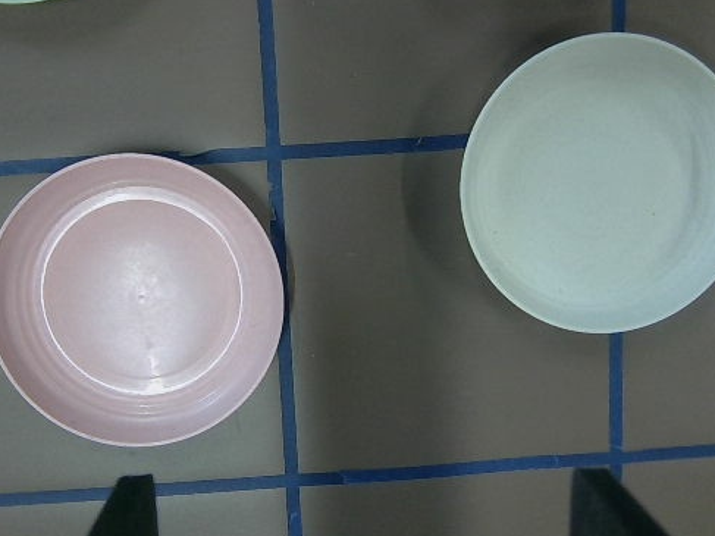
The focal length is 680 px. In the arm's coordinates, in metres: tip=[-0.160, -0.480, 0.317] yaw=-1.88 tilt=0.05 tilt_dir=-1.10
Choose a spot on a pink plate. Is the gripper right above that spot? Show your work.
Pink plate: pixel (134, 298)
Where the gripper would land: (309, 289)
Gap right in the image ≈ -0.126 m
Gap up in the image ≈ -0.003 m
Image right, in the arm's axes = (cos(yaw), sin(yaw)) = (cos(-1.88), sin(-1.88)) = (-0.304, -0.953)
Image up, in the arm's axes = (-sin(yaw), cos(yaw)) = (0.953, -0.304)
Move = gap right × image right + gap up × image up = -0.126 × (-0.304, -0.953) + (-0.003) × (0.953, -0.304) = (0.035, 0.121) m
Target = tip + move = (-0.160, -0.480) + (0.035, 0.121) = (-0.125, -0.359) m
Length of the move = √(0.035² + 0.121²) = 0.126 m
Lined up (within 0.02 m)? 0.126 ≥ 0.02, so no
